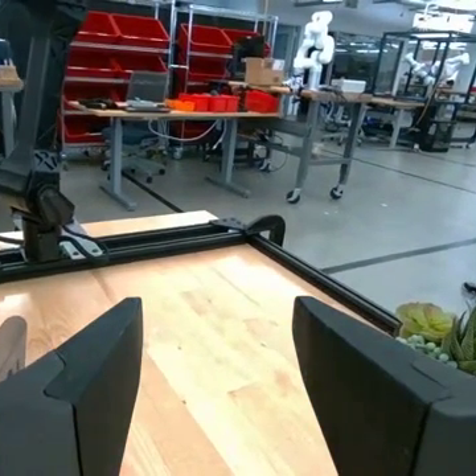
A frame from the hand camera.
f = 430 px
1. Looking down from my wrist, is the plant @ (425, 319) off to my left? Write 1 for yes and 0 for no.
0
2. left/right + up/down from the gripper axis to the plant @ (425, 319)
right 243 millimetres, then down 171 millimetres
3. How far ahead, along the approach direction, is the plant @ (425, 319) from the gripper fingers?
279 millimetres
